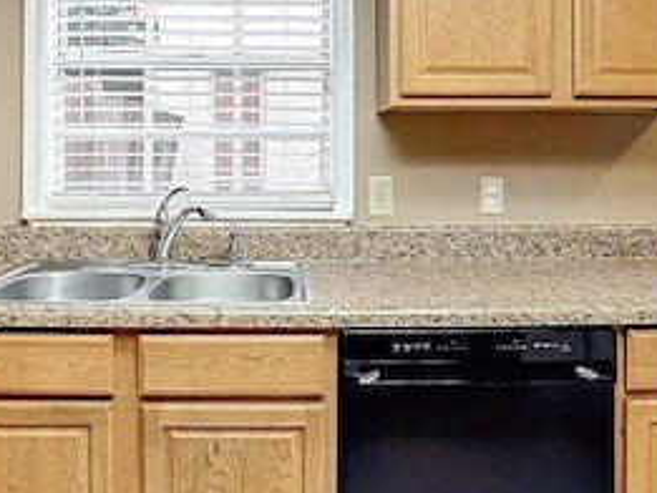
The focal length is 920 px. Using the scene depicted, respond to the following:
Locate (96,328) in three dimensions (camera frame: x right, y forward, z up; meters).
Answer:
(-0.50, 1.99, -0.17)

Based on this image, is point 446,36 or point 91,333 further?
point 446,36

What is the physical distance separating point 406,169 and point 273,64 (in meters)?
0.52

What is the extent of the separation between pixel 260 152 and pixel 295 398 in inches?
39.3

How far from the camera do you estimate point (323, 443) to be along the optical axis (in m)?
2.04

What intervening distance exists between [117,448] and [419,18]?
1.30m

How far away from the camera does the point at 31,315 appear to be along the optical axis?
6.47ft

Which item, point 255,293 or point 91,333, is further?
point 255,293

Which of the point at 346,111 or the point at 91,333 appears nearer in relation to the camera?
the point at 91,333

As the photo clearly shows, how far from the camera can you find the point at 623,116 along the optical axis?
280cm

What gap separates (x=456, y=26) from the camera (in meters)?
2.40

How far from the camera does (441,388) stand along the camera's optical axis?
2015 millimetres

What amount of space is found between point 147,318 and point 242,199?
86cm

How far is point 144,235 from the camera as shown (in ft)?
8.84

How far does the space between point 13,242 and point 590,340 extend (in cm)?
165

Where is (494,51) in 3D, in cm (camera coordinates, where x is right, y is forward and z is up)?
(44, 241, 52)

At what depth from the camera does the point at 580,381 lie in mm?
2039

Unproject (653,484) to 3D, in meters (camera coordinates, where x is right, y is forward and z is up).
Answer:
(0.70, 2.09, -0.51)

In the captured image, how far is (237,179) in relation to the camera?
9.15 feet

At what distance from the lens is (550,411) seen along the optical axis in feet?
6.69

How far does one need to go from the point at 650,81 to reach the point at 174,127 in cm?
137
